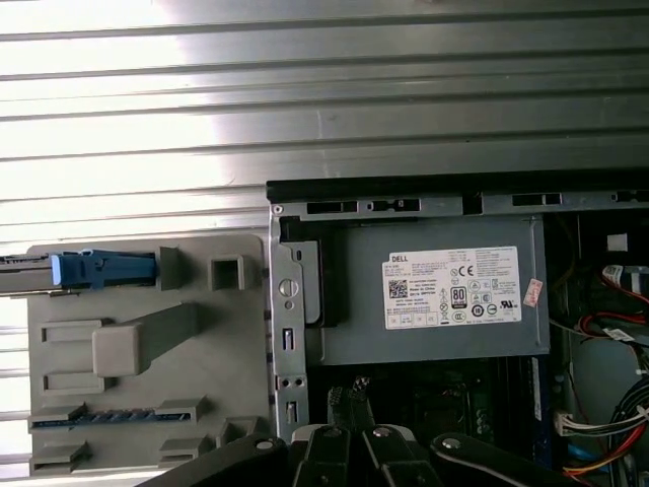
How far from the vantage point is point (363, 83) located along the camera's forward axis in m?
0.385

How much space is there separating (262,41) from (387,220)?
0.870ft

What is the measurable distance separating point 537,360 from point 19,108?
0.528m

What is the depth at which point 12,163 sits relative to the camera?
377 millimetres

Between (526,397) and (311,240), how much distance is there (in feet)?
0.885

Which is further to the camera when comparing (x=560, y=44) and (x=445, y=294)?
(x=560, y=44)

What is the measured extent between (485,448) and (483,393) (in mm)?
289

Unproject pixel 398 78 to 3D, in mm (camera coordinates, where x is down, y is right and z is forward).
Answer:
(-164, 71, 386)

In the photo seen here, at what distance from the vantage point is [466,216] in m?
0.221

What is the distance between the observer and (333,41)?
38.5 cm

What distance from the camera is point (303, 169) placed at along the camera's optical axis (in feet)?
1.252

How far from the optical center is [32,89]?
37.9 cm

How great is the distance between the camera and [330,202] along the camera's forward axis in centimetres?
21.4

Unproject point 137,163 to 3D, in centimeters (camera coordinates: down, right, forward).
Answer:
(-8.0, -17.8, 37.9)

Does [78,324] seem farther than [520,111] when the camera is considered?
No

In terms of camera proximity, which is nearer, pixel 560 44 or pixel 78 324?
pixel 78 324

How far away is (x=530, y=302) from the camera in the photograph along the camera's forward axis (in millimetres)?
224

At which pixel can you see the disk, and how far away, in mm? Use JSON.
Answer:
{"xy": [102, 268], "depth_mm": 253}
